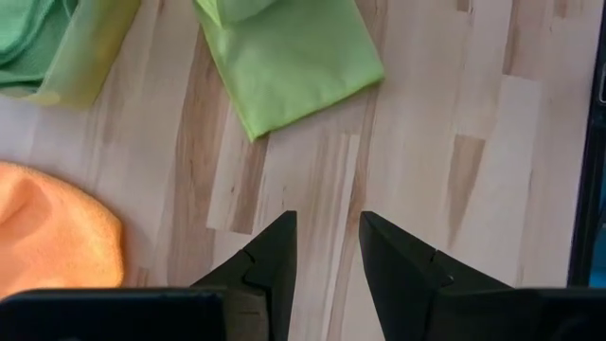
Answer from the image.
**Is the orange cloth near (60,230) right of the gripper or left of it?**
Left.

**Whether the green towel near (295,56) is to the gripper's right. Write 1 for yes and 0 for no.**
0

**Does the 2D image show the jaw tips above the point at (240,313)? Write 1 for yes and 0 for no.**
1.

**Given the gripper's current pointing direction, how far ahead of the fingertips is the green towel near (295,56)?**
Around 22.8 centimetres.

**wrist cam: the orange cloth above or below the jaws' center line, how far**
9.2 centimetres down.

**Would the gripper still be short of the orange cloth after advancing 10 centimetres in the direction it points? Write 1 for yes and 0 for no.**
1

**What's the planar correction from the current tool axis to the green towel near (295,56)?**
2.0 centimetres left; 6.1 centimetres up.

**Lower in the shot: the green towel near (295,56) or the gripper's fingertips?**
The gripper's fingertips.

